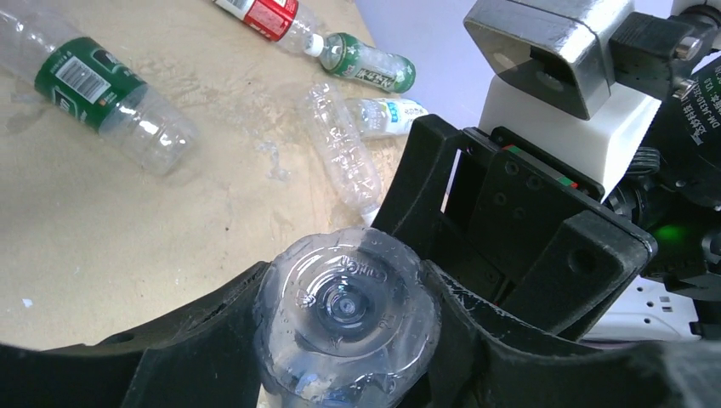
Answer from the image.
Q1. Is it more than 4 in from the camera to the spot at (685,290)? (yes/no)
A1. Yes

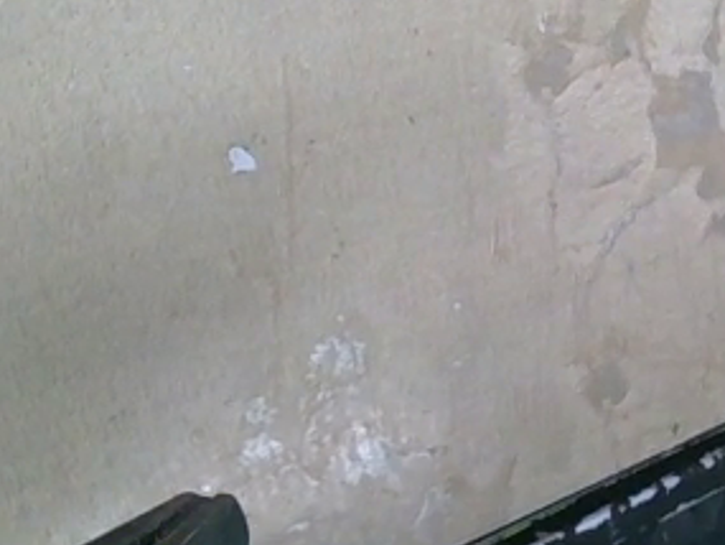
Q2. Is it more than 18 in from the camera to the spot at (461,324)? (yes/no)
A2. No

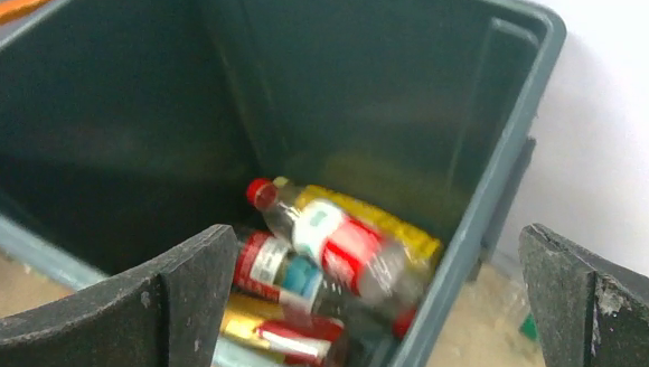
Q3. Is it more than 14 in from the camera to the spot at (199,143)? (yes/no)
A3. Yes

